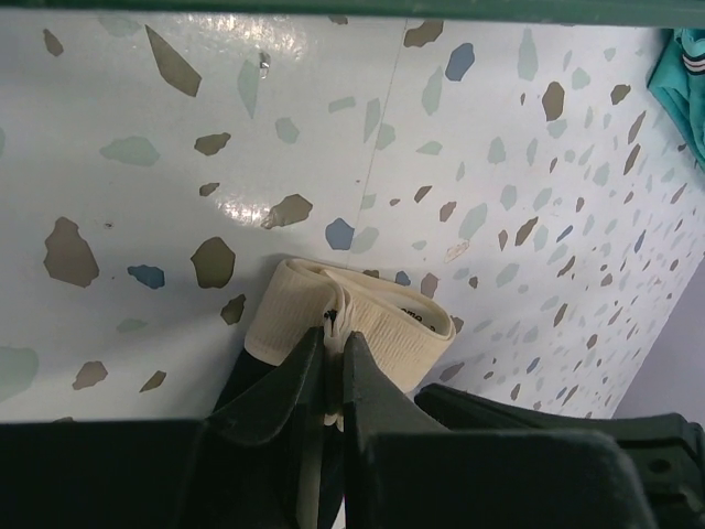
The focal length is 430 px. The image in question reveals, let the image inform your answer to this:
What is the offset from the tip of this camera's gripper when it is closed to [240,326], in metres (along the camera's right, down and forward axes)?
(-0.036, -0.002, 0.013)

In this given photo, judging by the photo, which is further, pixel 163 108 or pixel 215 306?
pixel 215 306

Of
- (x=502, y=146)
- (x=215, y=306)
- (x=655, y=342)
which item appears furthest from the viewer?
(x=655, y=342)

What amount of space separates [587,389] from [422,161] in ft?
1.301

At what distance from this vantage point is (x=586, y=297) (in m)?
0.341

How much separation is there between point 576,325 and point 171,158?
342 millimetres

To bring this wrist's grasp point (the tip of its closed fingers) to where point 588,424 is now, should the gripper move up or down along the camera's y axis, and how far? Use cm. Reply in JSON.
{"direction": "down", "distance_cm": 5.3}

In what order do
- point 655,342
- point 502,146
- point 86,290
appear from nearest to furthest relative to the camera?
point 86,290 → point 502,146 → point 655,342

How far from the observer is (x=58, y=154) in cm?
10.6

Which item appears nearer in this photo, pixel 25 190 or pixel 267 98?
pixel 25 190

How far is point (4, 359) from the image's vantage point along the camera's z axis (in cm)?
12.0

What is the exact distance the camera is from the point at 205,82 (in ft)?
0.387

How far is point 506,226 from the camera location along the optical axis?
233mm

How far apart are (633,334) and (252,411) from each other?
50.4 cm

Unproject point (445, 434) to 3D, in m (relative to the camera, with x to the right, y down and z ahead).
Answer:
(0.008, 0.015, 0.038)

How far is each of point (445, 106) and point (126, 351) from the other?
0.147 m

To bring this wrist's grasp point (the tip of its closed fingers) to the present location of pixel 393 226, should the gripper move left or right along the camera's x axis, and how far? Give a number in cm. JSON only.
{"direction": "right", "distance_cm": 2.3}

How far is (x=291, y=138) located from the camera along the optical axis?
0.459 feet

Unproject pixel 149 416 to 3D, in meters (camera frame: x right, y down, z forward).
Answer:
(-0.077, 0.054, 0.155)

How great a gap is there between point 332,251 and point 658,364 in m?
0.588

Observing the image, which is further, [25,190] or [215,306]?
[215,306]

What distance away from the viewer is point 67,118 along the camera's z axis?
10.4 centimetres

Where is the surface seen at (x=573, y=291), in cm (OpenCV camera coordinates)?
(16.1, 1.8, 32.2)

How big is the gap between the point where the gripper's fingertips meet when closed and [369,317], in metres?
0.018

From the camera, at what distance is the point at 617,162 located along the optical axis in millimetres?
274

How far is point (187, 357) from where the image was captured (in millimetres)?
154
